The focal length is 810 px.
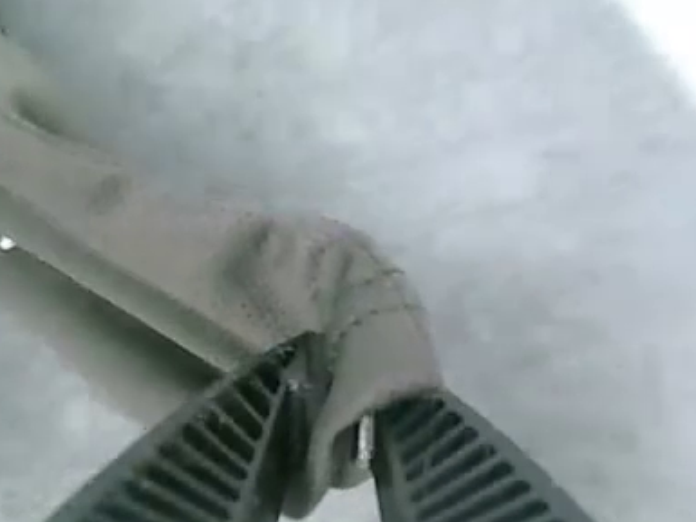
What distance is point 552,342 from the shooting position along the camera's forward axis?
36.5cm

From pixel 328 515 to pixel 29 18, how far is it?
8.69 inches

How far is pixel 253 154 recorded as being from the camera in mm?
331

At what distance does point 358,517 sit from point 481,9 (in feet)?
0.757

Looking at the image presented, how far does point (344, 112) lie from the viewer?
34.5 cm

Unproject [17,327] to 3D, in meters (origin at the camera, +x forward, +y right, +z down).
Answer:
(0.298, -0.117, 0.023)

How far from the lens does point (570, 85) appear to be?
0.384 meters

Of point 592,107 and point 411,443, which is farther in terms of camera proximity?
point 592,107

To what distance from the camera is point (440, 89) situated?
1.185ft

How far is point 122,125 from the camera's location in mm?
317

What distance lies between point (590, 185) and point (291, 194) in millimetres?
146

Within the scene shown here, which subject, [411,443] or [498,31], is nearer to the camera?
[411,443]

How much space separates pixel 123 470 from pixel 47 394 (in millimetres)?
216

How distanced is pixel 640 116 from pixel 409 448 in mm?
333

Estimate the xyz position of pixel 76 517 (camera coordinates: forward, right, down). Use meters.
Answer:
(0.091, -0.029, 0.027)

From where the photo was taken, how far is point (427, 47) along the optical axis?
36.2cm

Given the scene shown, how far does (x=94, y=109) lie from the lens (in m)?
0.314

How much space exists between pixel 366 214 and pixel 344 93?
5.3cm

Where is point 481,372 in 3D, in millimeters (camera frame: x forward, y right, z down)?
(352, 58, 49)

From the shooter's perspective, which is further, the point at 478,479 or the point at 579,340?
the point at 579,340

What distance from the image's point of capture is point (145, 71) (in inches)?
12.65
